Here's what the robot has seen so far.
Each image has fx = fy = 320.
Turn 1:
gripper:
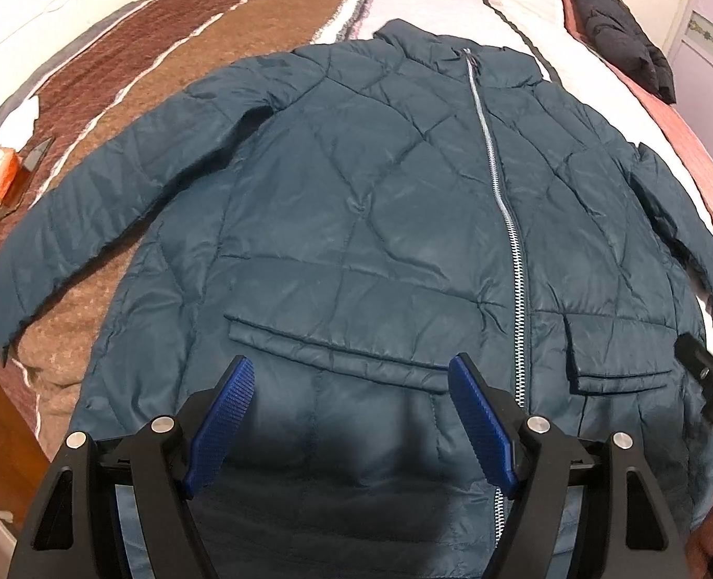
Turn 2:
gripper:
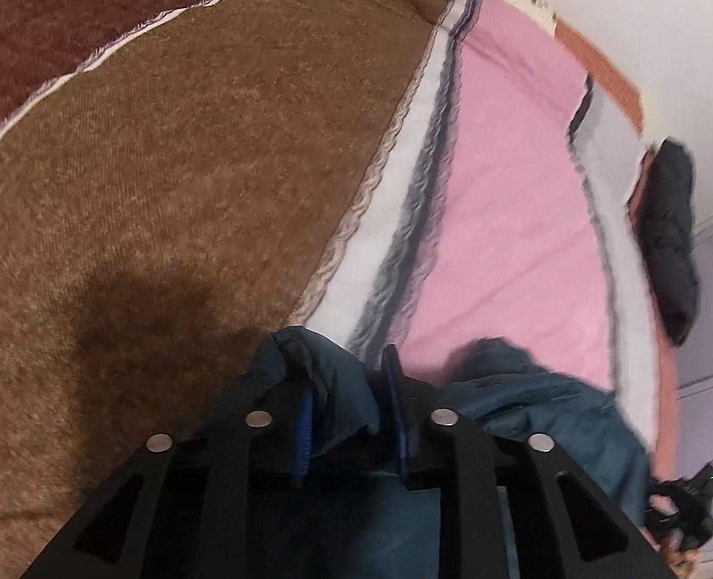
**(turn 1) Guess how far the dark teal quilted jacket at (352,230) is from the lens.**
Approximately 7.5 inches.

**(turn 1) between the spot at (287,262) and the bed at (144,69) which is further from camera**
The bed at (144,69).

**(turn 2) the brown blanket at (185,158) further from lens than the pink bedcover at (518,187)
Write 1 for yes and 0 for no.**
0

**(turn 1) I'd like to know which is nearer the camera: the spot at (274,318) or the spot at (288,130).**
The spot at (274,318).

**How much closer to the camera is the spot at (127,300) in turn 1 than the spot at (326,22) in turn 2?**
4.7 inches.

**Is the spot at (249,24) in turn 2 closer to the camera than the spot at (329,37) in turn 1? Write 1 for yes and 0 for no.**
1

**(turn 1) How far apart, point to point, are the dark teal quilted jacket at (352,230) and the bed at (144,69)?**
Approximately 19.6 inches.

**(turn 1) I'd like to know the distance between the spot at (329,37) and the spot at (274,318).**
Approximately 17.5 inches.

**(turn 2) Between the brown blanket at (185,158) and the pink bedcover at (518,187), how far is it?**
Approximately 12.5 inches.

